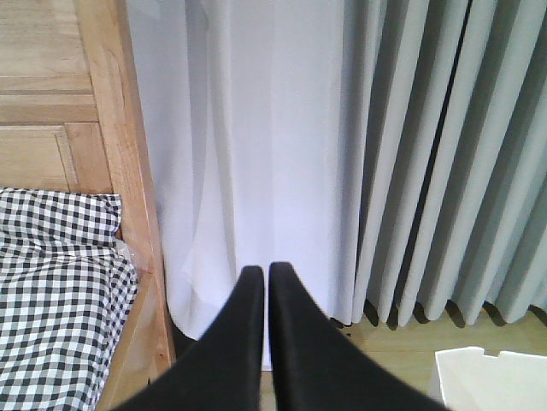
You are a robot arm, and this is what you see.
Q1. Give me the range from the camera to the surface at (506,315). Use inches.
A1. 51.5 inches

Q2. Determine the distance from the surface at (475,124) to the surface at (291,193). Use inches.
A2. 19.0 inches

Q3. what is distance of the surface at (187,123) to the camera
Use inches.
A3. 35.9 inches

Q4. How far from the camera would you say the surface at (489,178) is in inches?
A4. 42.7 inches

